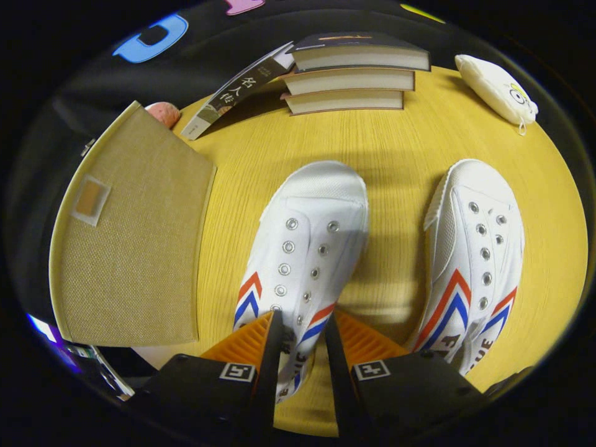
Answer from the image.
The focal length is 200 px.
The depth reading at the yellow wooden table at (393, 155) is 0.194 meters.
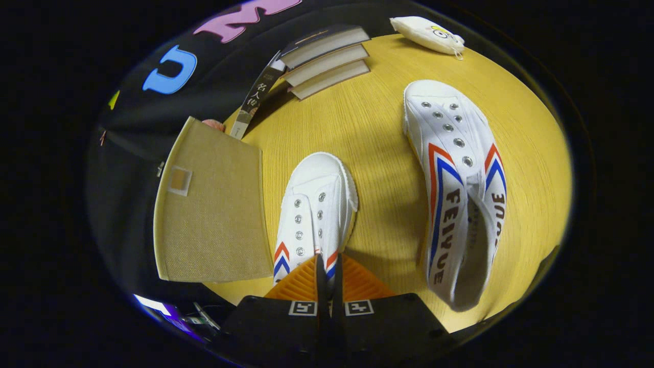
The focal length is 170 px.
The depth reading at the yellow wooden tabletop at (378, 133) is 0.199 meters.
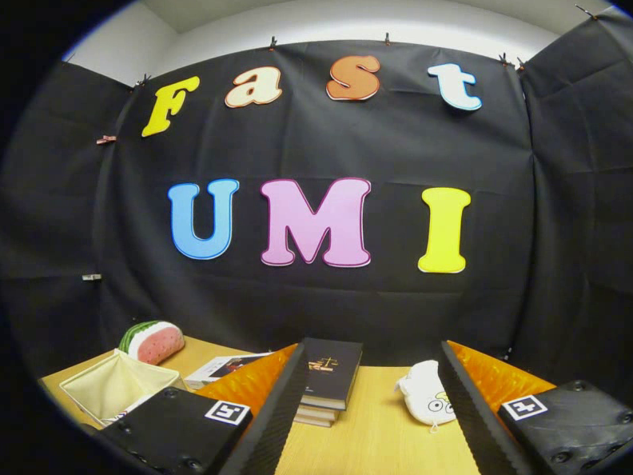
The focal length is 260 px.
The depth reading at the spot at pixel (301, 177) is 0.865 meters.
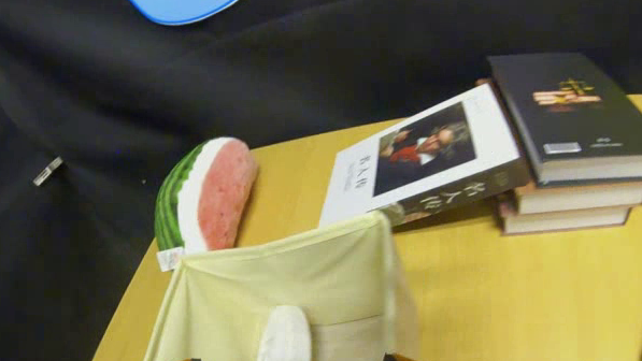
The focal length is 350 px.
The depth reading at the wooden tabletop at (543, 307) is 0.293 meters.
